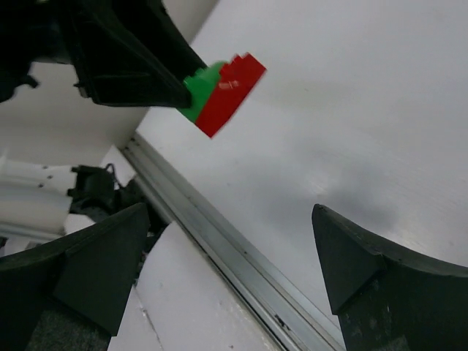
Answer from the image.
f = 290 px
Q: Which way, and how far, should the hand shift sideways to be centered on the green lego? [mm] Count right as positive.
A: -24
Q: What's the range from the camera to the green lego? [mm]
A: 209
